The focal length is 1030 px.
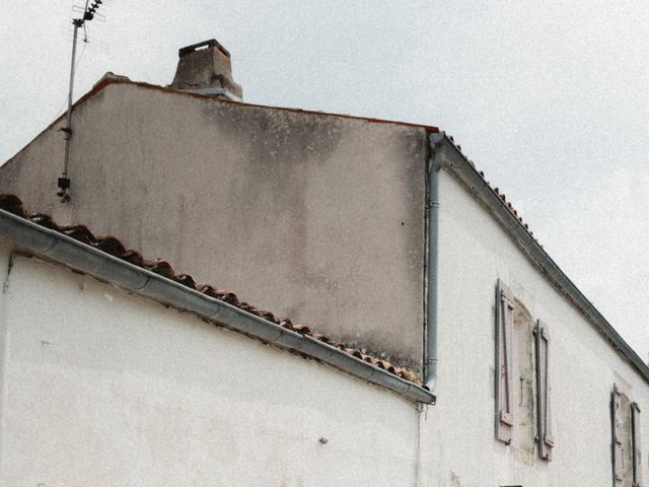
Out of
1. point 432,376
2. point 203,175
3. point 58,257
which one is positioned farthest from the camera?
point 203,175

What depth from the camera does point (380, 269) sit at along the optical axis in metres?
9.19

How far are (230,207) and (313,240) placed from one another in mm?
1049

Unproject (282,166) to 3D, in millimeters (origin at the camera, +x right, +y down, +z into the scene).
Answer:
(-404, -736, 9859)

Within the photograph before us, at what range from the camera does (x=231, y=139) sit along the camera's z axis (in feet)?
33.7

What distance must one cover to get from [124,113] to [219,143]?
1.67 metres

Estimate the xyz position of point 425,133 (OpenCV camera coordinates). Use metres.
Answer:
(0.92, -1.00, 9.34)

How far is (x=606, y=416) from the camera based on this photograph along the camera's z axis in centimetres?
1546

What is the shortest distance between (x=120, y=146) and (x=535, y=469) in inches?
234

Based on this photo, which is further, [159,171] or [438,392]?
[159,171]

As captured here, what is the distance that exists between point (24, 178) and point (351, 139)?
4840 mm

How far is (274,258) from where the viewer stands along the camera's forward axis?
378 inches

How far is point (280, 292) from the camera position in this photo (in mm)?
9484

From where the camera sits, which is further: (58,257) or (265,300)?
(265,300)

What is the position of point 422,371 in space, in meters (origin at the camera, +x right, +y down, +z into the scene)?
(0.84, 1.10, 8.80)

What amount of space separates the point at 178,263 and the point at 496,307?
335 centimetres

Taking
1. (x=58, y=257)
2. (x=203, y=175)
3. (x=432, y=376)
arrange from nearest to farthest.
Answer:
(x=58, y=257) < (x=432, y=376) < (x=203, y=175)

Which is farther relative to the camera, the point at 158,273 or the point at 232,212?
the point at 232,212

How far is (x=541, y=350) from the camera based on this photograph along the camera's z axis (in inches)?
479

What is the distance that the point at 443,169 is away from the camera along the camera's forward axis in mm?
9562

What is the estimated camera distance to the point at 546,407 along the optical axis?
40.0 feet

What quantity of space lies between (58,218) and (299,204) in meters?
3.58

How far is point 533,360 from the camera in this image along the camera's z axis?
12.0 meters
